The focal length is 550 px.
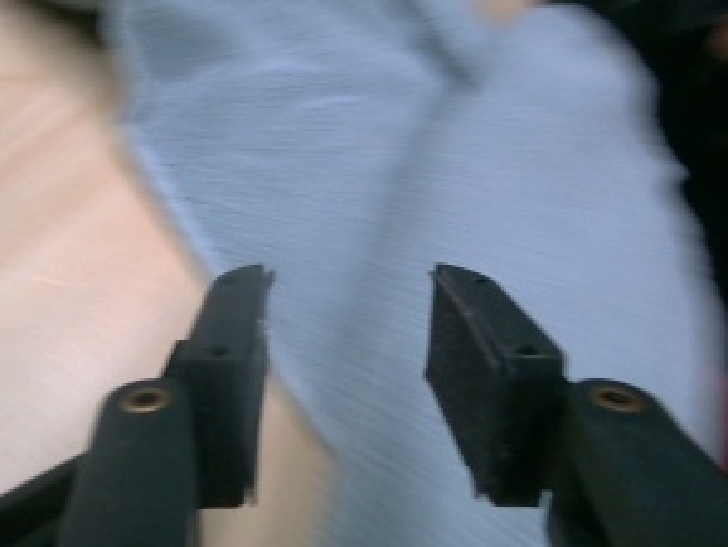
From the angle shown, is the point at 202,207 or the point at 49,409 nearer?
the point at 49,409

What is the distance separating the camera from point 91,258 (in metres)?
0.15

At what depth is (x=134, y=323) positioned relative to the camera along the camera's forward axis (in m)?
0.15

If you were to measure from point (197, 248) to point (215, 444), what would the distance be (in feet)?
0.36

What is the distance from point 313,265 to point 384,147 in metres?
0.08

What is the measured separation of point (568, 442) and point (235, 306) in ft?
0.17

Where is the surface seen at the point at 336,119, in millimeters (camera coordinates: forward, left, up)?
(245, 13, 69)

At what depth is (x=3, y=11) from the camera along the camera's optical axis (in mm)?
188

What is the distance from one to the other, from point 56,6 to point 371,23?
16.2 centimetres

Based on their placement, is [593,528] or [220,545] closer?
[593,528]

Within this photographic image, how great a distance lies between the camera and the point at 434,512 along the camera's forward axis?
0.15 m

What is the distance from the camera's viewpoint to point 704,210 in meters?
0.47

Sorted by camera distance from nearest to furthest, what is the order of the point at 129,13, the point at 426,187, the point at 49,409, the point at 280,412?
the point at 49,409 → the point at 280,412 → the point at 129,13 → the point at 426,187

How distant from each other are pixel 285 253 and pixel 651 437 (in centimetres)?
13.9

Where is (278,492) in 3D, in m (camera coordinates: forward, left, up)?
(0.143, 0.023, -0.058)

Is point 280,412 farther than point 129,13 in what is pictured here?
No

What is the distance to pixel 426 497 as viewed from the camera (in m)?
0.15

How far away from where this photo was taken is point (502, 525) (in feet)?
0.51

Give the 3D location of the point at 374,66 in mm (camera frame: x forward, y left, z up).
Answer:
(285, -4, 107)

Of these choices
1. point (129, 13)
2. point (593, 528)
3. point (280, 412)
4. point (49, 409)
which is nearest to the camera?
point (593, 528)

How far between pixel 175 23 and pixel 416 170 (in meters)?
0.12

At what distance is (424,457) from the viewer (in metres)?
0.17

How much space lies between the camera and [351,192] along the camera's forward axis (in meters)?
0.22
